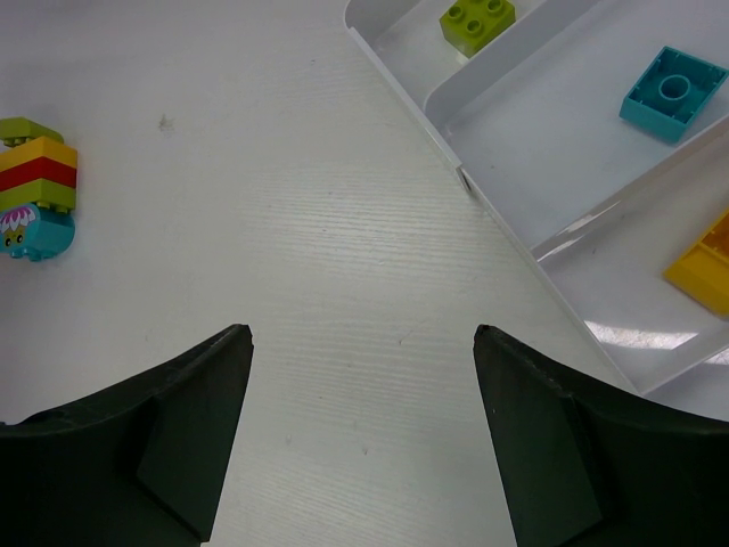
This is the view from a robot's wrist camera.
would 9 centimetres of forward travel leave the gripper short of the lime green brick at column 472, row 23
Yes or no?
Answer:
yes
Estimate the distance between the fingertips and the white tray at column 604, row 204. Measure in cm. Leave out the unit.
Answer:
14.6
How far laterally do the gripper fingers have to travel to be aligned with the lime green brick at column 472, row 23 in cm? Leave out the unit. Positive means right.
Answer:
6.4
